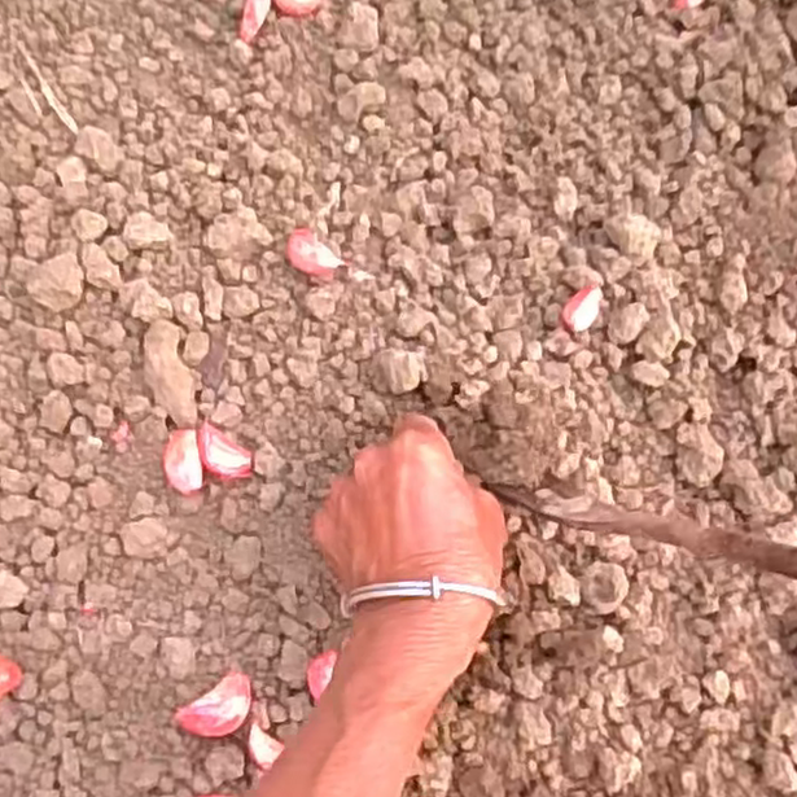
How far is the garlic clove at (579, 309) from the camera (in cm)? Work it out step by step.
Edge pixels: (600, 287), (566, 329)
Real span ≈ 2.7 cm
Span in pixels = √((600 - 566)² + (329 - 287)²) = 54 px
Focal length ≈ 930 px
Distance = focal length × real span / span in pixels = 930 × 2.7 / 54 = 46.5 cm
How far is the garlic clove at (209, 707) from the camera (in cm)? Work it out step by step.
Edge pixels: (181, 728), (249, 679)
Real span ≈ 4.0 cm
Span in pixels = √((249 - 181)² + (728 - 679)²) = 84 px
Distance = focal length × real span / span in pixels = 930 × 4.0 / 84 = 44.3 cm
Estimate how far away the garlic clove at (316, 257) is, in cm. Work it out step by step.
Edge pixels: (289, 235), (333, 278)
Real span ≈ 3.2 cm
Span in pixels = √((333 - 289)² + (278 - 235)²) = 62 px
Distance = focal length × real span / span in pixels = 930 × 3.2 / 62 = 48.0 cm
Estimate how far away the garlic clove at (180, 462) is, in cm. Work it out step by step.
Edge pixels: (176, 429), (188, 495)
Real span ≈ 3.4 cm
Span in pixels = √((188 - 176)² + (495 - 429)²) = 67 px
Distance = focal length × real span / span in pixels = 930 × 3.4 / 67 = 47.2 cm
